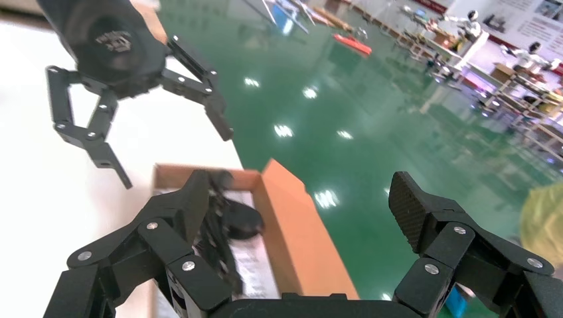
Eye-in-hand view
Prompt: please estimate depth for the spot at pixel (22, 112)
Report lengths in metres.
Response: 0.462 m

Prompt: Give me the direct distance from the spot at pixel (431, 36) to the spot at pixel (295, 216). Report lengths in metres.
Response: 6.440 m

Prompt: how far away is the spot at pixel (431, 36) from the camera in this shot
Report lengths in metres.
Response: 5.637 m

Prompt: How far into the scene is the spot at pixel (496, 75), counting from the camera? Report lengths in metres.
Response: 4.931 m

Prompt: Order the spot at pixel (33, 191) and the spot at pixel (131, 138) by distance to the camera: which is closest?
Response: the spot at pixel (33, 191)

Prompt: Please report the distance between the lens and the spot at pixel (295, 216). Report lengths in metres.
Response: 0.486 m

